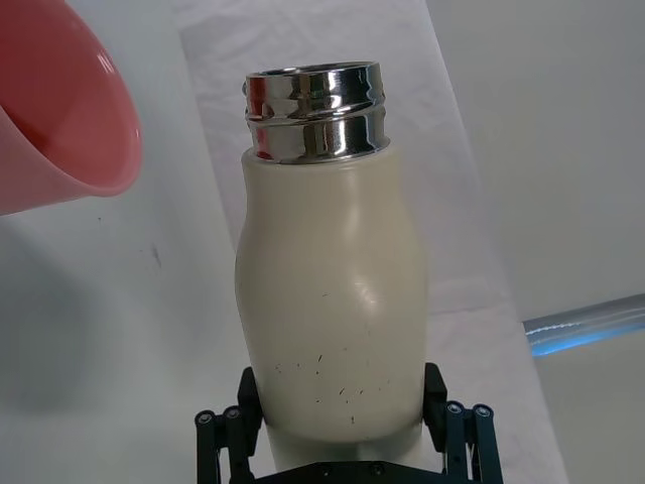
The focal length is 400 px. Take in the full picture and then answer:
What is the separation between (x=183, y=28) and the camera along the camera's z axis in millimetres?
534

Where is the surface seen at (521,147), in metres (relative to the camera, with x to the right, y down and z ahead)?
(0.333, -0.171, 0.671)

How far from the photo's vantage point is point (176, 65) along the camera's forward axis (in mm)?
440

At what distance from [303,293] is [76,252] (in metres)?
0.165

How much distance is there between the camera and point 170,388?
265 mm

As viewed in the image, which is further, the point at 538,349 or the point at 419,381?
the point at 538,349

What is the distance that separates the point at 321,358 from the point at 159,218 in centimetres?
23.8

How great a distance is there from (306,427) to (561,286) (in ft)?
2.222

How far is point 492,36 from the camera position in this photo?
662 millimetres

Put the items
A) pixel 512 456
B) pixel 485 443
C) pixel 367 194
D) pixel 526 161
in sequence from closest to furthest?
pixel 367 194, pixel 485 443, pixel 512 456, pixel 526 161

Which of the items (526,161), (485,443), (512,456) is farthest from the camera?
(526,161)

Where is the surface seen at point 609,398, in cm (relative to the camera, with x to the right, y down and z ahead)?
(48.5, 25.7, 67.3)

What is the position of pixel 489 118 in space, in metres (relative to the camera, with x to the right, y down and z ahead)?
(0.280, -0.222, 0.675)

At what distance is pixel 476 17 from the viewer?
2.177 feet

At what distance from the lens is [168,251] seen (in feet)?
1.032

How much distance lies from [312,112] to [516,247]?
67.5 cm

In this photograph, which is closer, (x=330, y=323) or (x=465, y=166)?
(x=330, y=323)

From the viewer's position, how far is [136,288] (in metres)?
0.260

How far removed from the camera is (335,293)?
4.56 inches

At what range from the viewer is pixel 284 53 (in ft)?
1.697

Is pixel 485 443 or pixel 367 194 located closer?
pixel 367 194

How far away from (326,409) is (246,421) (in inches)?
1.34

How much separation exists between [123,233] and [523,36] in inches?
27.48
